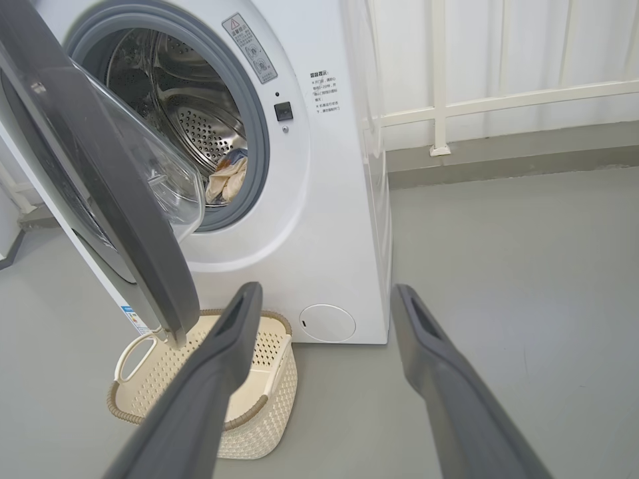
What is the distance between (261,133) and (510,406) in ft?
1.72

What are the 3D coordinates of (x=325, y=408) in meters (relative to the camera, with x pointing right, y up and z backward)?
(0.010, -0.276, -0.528)

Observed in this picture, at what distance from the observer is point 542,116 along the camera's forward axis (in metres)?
1.14

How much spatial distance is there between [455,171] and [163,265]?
1076 mm

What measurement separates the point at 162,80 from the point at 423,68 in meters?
0.82

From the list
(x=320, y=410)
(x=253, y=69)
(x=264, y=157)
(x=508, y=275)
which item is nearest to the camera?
(x=253, y=69)

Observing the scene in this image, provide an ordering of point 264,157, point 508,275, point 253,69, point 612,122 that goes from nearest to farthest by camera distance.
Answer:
point 253,69, point 264,157, point 508,275, point 612,122

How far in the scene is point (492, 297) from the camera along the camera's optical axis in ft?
2.17

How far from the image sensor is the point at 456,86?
1.10m

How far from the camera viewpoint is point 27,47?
0.17 m

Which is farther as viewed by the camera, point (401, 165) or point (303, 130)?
point (401, 165)

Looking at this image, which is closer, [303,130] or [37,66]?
[37,66]

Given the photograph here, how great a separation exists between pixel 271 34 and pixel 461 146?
1039mm

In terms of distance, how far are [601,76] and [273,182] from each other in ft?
3.90

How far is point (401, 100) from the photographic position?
1.15m

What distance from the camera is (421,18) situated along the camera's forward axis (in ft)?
3.31

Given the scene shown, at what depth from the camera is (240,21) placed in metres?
0.37

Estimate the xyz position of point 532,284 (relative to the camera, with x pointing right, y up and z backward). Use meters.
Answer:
(0.441, -0.093, -0.667)

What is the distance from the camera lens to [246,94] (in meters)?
0.41

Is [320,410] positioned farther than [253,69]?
Yes

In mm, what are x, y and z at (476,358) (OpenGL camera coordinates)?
(266, -201, -547)

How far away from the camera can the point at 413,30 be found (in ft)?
3.38

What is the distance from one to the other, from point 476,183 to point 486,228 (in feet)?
0.99
